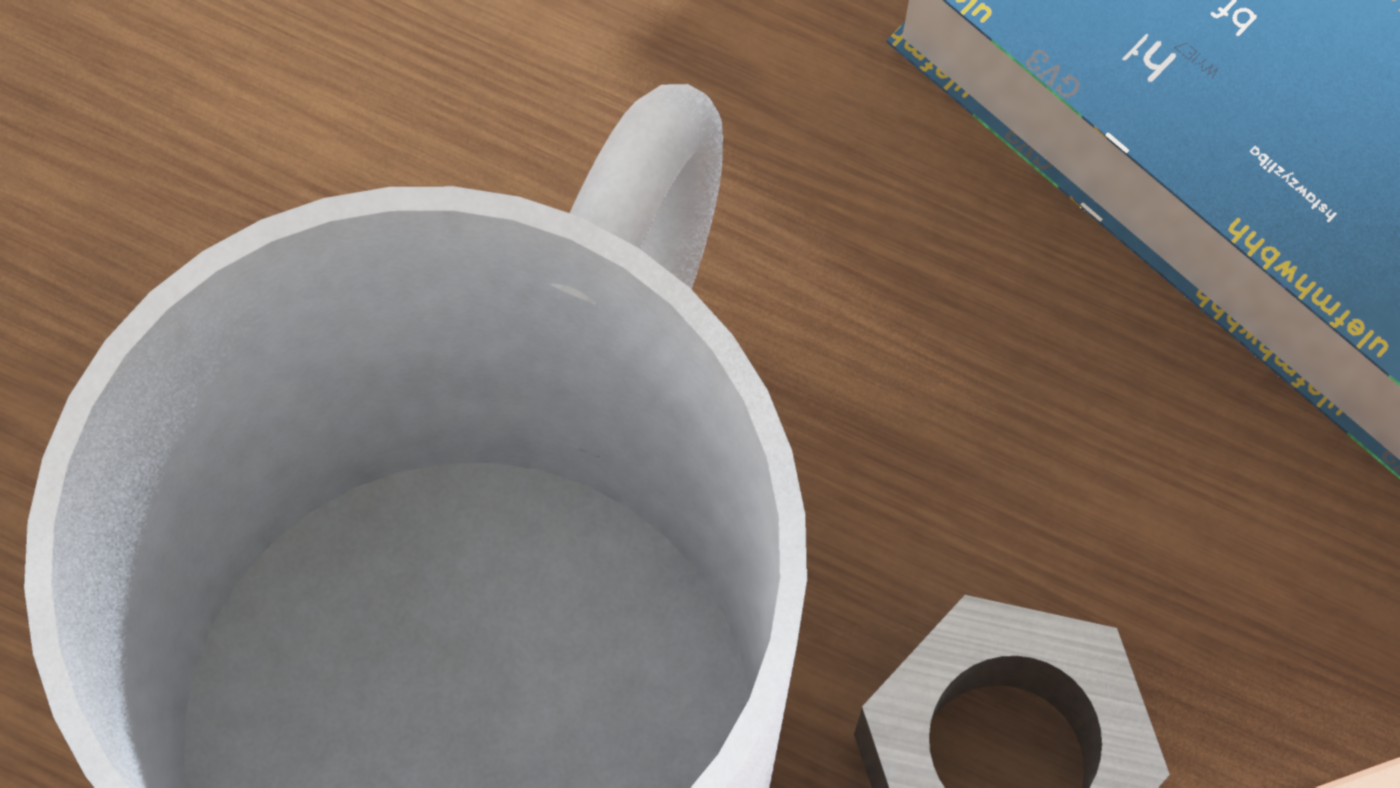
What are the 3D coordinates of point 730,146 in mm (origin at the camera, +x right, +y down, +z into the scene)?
(5, -39, 502)

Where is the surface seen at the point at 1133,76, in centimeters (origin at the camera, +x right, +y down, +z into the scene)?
(6.4, -4.7, 47.4)

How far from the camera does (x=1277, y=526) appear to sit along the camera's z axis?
0.485 m

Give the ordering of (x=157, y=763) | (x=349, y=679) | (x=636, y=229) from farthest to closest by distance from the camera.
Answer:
(x=349, y=679)
(x=157, y=763)
(x=636, y=229)

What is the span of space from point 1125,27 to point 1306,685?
10.2 centimetres

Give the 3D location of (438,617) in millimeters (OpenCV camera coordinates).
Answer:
(-39, 33, 475)

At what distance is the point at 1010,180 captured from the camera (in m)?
0.501

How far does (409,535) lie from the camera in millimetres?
479

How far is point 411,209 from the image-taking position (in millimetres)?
379

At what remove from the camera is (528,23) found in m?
0.508

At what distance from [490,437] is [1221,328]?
115 mm

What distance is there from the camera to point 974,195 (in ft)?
1.642

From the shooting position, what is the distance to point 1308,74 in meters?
0.475

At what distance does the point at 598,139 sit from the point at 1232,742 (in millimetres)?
135

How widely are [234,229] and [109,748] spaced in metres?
0.140

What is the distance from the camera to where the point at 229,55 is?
1.659ft

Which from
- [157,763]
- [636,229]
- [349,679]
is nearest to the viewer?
[636,229]

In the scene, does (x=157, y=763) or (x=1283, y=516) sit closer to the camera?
(x=157, y=763)

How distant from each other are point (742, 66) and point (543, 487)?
0.252 ft

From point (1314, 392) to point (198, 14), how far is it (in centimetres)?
18.4

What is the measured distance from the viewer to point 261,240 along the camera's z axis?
0.378 metres

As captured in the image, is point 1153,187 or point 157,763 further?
point 1153,187

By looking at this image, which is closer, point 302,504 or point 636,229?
point 636,229
